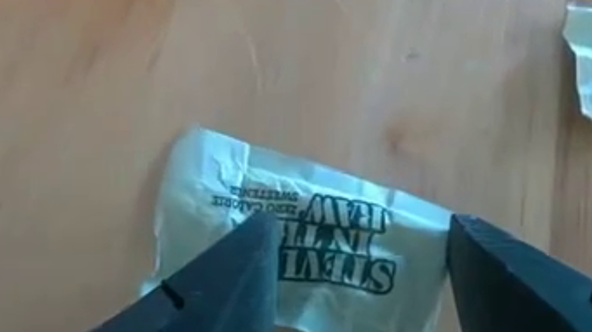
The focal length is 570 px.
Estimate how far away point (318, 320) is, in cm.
10.7
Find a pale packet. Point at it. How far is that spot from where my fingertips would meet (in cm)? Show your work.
Where the fingertips would meet: at (375, 245), depth ≈ 10.9 cm
Pale packet: at (365, 235), depth ≈ 10.9 cm
Forward = object depth - fingertip depth = 10.9 - 10.9 = 0.0 cm
Right of the fingertips ≈ -0.2 cm
Down from the fingertips ≈ -0.2 cm
Straight-line distance = sqrt(forward^2 + right^2 + down^2) = sqrt(0.0^2 + (-0.2)^2 + (-0.2)^2) = 0.3 cm
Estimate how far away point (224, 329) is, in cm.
6.6
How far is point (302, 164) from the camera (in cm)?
11.3
